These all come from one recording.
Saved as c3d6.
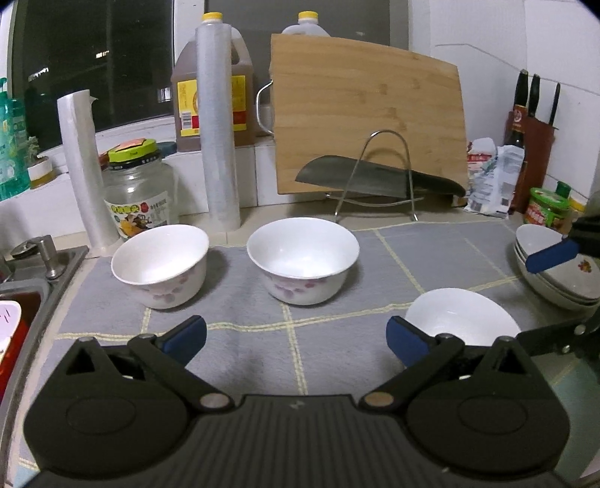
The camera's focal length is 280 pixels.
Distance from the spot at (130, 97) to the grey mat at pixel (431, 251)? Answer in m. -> 0.613 m
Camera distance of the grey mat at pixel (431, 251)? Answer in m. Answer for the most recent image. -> 0.358 m
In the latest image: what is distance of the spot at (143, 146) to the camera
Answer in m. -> 0.303 m
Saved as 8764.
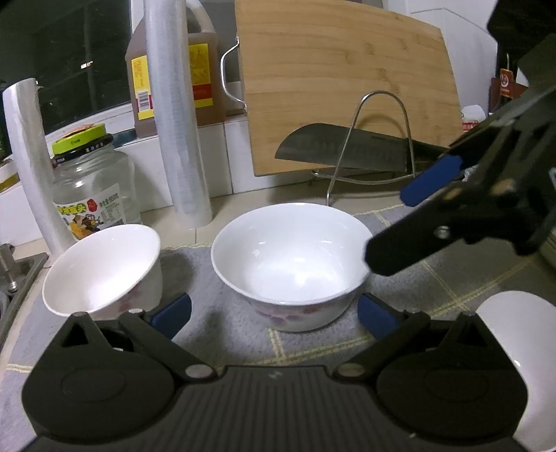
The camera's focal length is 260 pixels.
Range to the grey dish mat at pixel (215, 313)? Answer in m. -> 0.186 m
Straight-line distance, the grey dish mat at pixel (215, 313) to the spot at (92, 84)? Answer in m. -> 0.475 m
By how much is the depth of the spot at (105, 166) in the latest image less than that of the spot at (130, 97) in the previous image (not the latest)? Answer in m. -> 0.196 m
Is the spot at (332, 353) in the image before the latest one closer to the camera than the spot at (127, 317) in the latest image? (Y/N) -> N
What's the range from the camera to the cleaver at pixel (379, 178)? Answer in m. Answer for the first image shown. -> 0.393 m
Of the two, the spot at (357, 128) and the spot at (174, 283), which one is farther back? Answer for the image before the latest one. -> The spot at (357, 128)
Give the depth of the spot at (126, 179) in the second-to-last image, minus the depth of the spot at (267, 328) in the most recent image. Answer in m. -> 0.133 m
